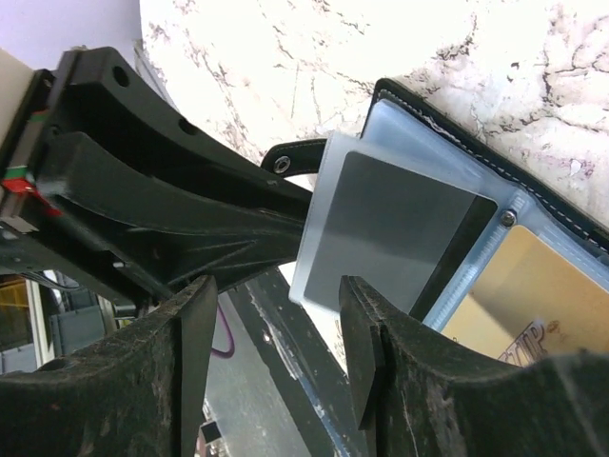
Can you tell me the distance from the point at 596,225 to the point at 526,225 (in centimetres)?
1.8

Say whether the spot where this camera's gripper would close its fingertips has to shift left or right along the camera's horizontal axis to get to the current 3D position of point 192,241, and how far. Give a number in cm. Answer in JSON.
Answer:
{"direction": "left", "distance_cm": 3.9}

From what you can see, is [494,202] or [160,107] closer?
[494,202]

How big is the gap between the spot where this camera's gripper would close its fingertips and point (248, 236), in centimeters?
3.6

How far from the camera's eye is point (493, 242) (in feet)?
0.463

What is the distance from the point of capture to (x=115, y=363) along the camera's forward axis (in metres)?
0.071

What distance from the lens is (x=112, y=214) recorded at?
0.133m

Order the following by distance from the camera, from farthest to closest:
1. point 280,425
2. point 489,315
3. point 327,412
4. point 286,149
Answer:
point 280,425, point 327,412, point 286,149, point 489,315

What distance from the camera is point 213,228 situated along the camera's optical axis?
0.160 metres

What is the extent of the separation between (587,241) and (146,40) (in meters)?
0.569

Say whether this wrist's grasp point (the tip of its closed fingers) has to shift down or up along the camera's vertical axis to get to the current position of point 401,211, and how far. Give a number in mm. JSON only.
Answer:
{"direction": "up", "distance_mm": 26}

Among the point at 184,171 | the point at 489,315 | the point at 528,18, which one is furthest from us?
the point at 184,171

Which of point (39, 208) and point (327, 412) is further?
point (327, 412)

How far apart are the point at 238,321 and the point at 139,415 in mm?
382

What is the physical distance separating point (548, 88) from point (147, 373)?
132 millimetres

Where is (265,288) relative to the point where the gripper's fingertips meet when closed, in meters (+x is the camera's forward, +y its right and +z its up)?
(0.209, -0.024, -0.033)

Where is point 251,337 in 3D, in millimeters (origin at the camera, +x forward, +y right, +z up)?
(420, -54, -111)

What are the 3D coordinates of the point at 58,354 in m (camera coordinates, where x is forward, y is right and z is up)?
(1.890, -1.151, -0.590)

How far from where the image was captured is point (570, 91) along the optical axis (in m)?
0.118

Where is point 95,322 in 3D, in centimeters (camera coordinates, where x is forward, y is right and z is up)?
(202.7, -104.3, -46.8)

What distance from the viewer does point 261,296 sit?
0.373 m

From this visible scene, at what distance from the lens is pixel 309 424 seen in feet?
1.116

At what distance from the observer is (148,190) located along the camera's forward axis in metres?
0.146

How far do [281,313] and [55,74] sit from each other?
246mm

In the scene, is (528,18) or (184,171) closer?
(528,18)

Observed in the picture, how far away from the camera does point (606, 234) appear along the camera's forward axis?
11.6 centimetres
